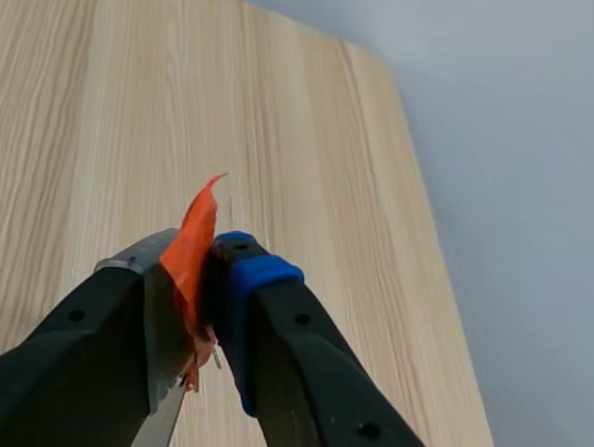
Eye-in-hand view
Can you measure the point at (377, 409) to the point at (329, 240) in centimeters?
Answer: They're about 49.6 cm apart.
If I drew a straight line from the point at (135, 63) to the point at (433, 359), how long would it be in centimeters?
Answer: Roughly 41.0 cm.
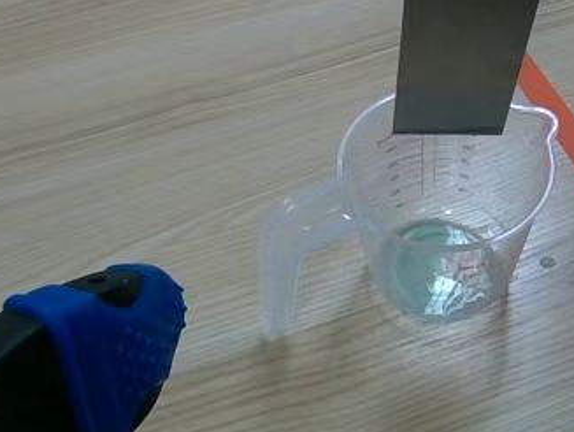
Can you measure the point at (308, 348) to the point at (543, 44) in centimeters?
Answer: They're about 27.0 cm apart.
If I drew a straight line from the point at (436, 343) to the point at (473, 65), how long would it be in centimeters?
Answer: Roughly 16.8 cm.
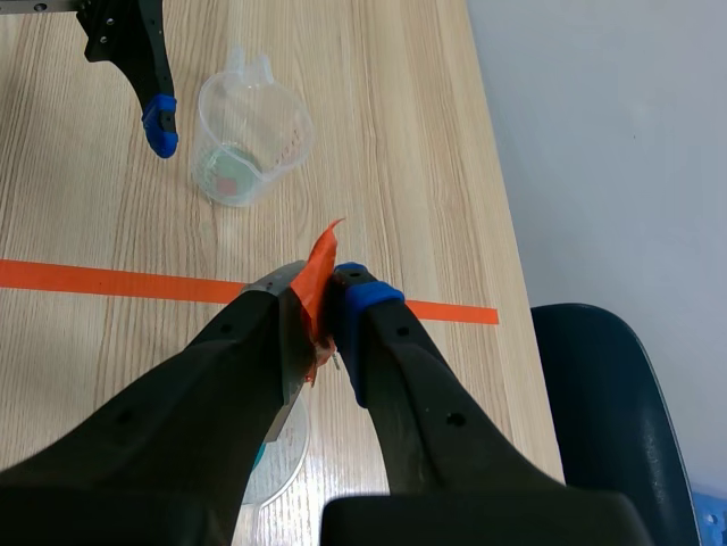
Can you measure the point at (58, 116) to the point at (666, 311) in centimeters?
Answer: They're about 127.7 cm apart.
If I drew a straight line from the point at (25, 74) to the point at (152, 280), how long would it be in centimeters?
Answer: Roughly 19.6 cm.
